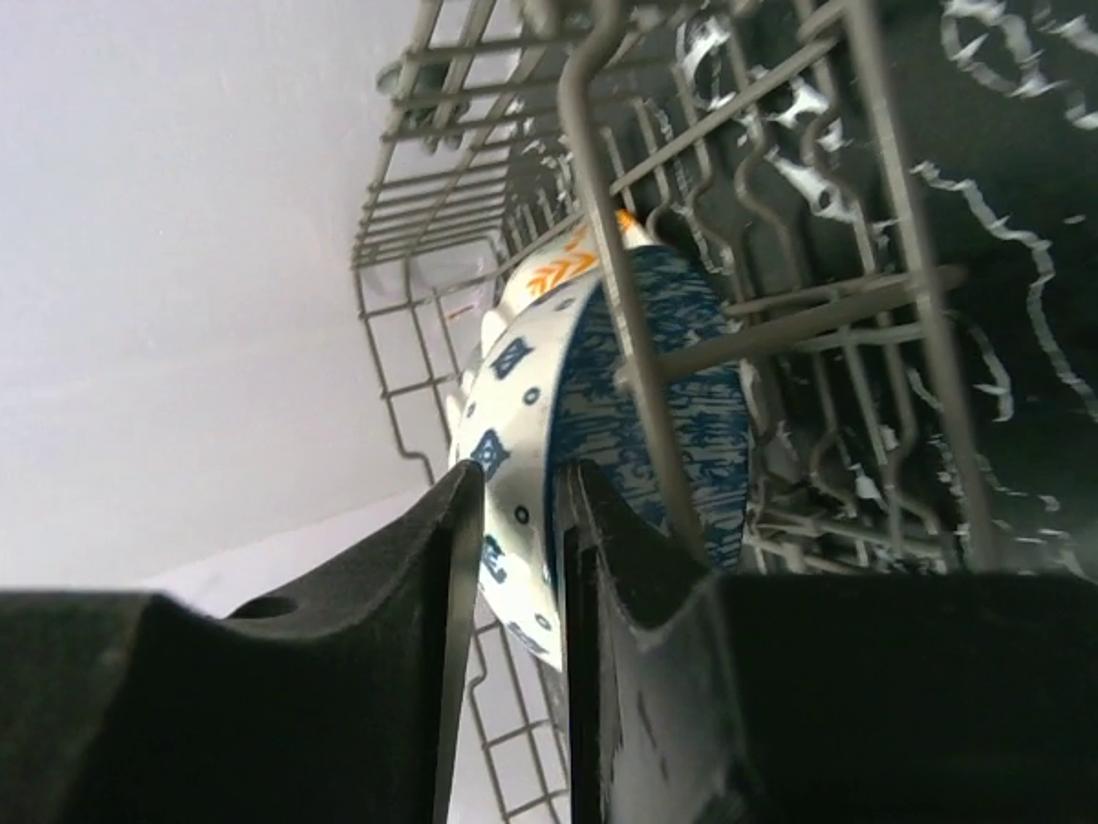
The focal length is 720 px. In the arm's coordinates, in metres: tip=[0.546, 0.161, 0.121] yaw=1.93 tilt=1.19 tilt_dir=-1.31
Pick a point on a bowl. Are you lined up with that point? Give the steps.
Bowl: at (544, 403)
Where the gripper would land if lowered vertically: (542, 465)
Error right in the image ≈ -0.010 m
Error up in the image ≈ 0.007 m
Image right, in the arm's axes = (cos(yaw), sin(yaw)) = (cos(1.93), sin(1.93)) = (-0.352, 0.936)
Image up, in the arm's axes = (-sin(yaw), cos(yaw)) = (-0.936, -0.352)
Move = error right × image right + error up × image up = -0.010 × (-0.352, 0.936) + 0.007 × (-0.936, -0.352) = (-0.003, -0.012) m
Goal = tip + move = (0.546, 0.161) + (-0.003, -0.012) = (0.543, 0.149) m
Distance to move = √((-0.003)² + (-0.012)²) = 0.012 m
Lined up (within 0.02 m)? 0.012 < 0.02, so yes
